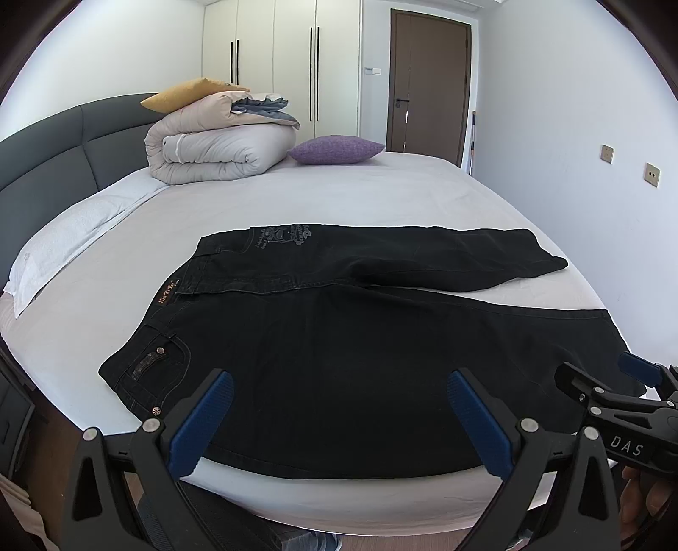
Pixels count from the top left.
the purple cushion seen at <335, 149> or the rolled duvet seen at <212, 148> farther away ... The purple cushion.
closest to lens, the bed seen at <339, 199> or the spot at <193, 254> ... The spot at <193, 254>.
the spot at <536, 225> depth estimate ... 1.5 m.
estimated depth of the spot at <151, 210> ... 0.7 m.
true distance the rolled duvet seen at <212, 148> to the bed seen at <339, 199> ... 0.7 m.
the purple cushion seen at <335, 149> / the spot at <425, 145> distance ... 2.2 m.
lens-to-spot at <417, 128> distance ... 2.5 m.
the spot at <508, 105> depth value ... 1.5 m.
